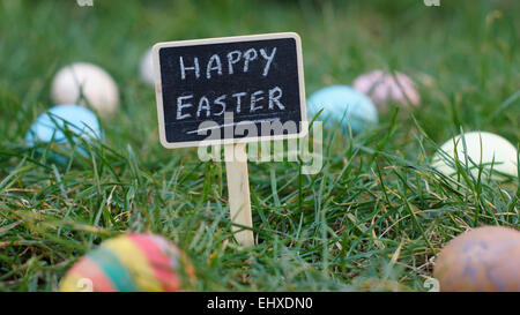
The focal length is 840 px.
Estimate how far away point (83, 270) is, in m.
0.40
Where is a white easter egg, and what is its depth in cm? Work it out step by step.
Pixel: (86, 88)
Edge pixels: (53, 79), (118, 98)
Size in pixels = √((118 − 53)² + (98 − 79)²) = 68 px
Real size ≈ 5.4 cm
Distance = focal length × real size ÷ size in pixels = 840 × 5.4 ÷ 68 = 66.7 cm
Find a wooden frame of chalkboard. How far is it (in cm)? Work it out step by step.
Pixel: (227, 81)
Edge pixels: (156, 94), (303, 76)
Size in pixels = √((303 − 156)² + (94 − 76)²) = 148 px
Real size ≈ 7.9 cm
Distance = focal length × real size ÷ size in pixels = 840 × 7.9 ÷ 148 = 44.8 cm
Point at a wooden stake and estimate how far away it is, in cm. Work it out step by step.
Pixel: (239, 192)
Edge pixels: (234, 144), (245, 245)
Size in pixels = √((245 − 234)² + (245 − 144)²) = 102 px
Real size ≈ 5.4 cm
Distance = focal length × real size ÷ size in pixels = 840 × 5.4 ÷ 102 = 44.5 cm
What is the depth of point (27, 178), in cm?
52.3
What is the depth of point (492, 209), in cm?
47.6
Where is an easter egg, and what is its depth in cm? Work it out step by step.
Pixel: (131, 267)
Edge pixels: (65, 275), (188, 262)
Size in pixels = √((188 − 65)² + (275 − 262)²) = 124 px
Real size ≈ 5.8 cm
Distance = focal length × real size ÷ size in pixels = 840 × 5.8 ÷ 124 = 39.3 cm
